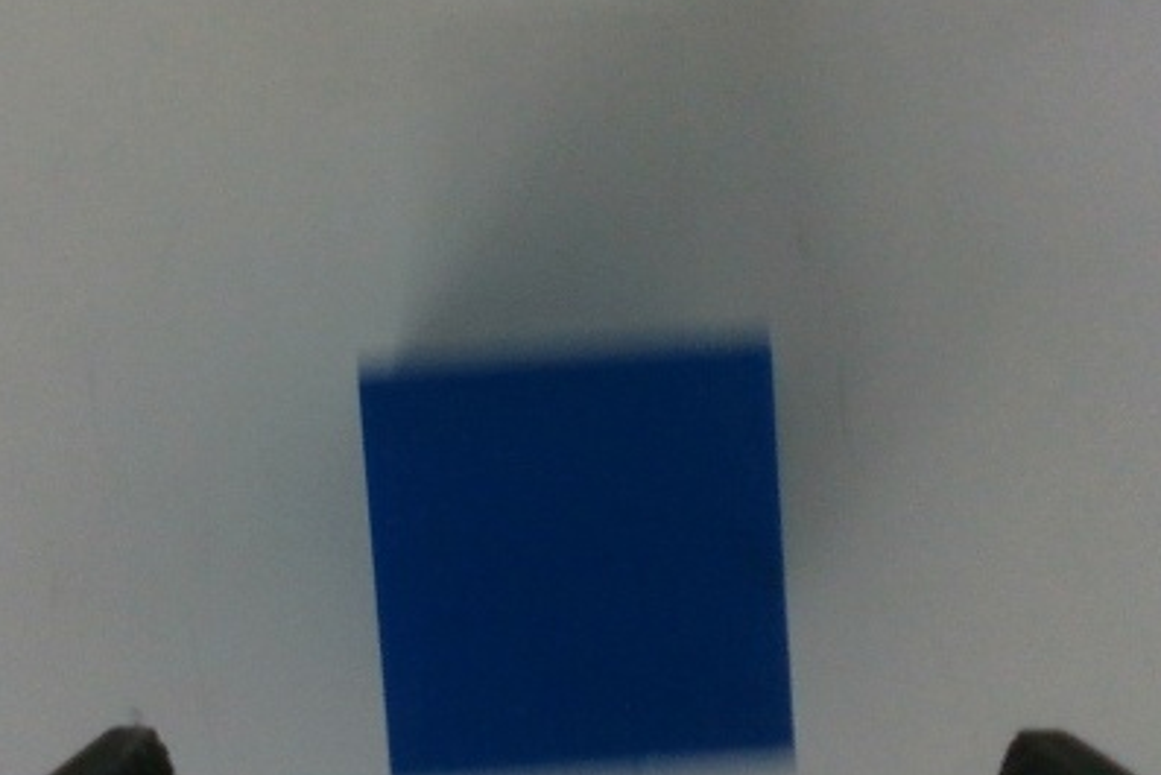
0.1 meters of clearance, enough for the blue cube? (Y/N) Y
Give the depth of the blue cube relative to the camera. It's roughly 0.151 meters from the lens.
